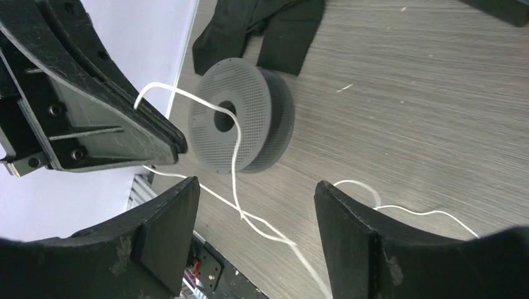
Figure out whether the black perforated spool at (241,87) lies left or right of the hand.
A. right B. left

B. left

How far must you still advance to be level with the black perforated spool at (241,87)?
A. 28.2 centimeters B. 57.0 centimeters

A. 28.2 centimeters

